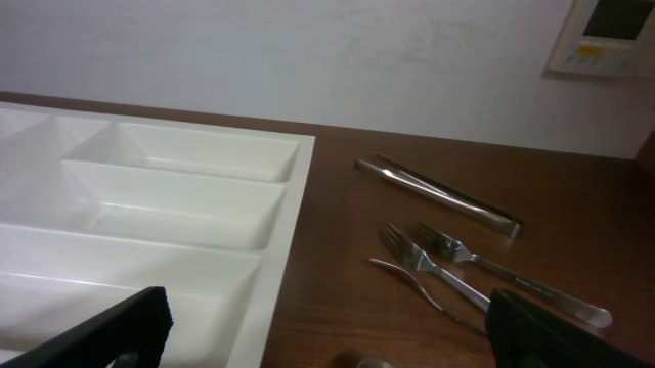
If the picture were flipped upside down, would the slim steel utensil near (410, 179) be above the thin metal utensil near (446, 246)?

No

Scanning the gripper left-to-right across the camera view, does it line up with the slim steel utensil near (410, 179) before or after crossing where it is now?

After

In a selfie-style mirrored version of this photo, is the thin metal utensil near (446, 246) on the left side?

Yes

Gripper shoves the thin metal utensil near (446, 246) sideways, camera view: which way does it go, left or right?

Right

